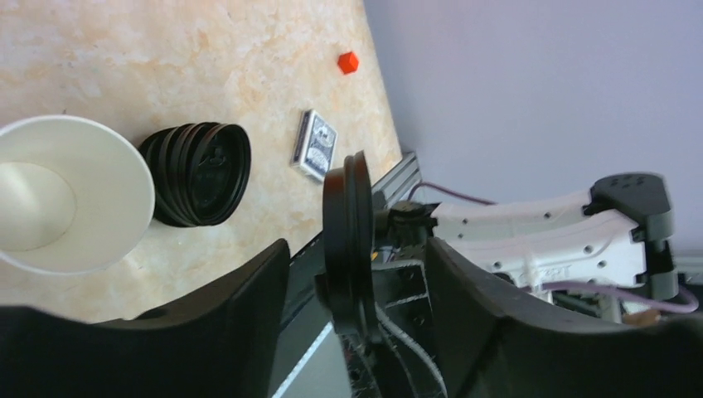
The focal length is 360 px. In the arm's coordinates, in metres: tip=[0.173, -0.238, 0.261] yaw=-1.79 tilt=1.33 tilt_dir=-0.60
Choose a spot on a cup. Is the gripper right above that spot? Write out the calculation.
Cup: pixel (76, 184)
Spot straight below the gripper: (93, 265)
Gap right in the image: about -0.026 m
Gap up in the image: about 0.059 m
Image right, in the arm's axes = (cos(yaw), sin(yaw)) = (cos(-1.79), sin(-1.79)) = (-0.217, -0.976)
Image up, in the arm's axes = (-sin(yaw), cos(yaw)) = (0.976, -0.217)
Move = gap right * image right + gap up * image up = -0.026 * (-0.217, -0.976) + 0.059 * (0.976, -0.217) = (0.063, 0.013) m
New position = tip + move = (0.173, -0.238) + (0.063, 0.013) = (0.236, -0.225) m
Length of the move = sqrt(0.063^2 + 0.013^2) = 0.064 m
Lined up (within 0.02 m)? 0.064 >= 0.02, so no
